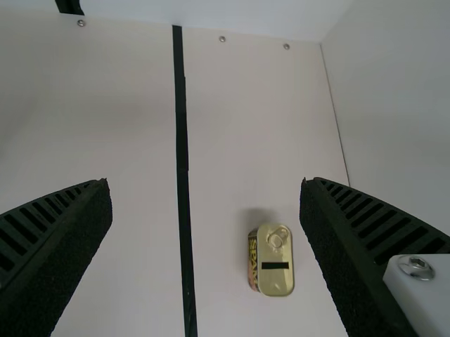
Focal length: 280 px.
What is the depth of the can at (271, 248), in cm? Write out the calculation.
Actual size ≈ 9.9 cm
Edge pixels: (271, 223), (271, 295)
Apparent size = 295 − 223 = 72 px
Depth = focal length × actual size ÷ apparent size = 280 × 9.9 ÷ 72 = 38.5 cm
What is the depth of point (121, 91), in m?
0.46
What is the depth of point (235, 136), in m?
0.49
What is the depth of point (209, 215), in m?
0.44
